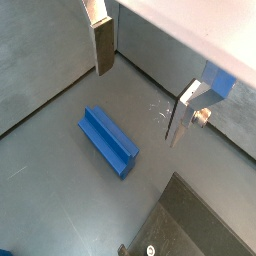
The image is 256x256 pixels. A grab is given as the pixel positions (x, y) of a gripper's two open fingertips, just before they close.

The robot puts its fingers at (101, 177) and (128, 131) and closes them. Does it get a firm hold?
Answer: Yes

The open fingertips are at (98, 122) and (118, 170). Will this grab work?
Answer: No

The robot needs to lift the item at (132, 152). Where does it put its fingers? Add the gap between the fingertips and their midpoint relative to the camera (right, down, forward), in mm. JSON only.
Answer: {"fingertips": [[92, 160], [121, 128]], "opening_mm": 66, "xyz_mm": [-28, 19, 262]}

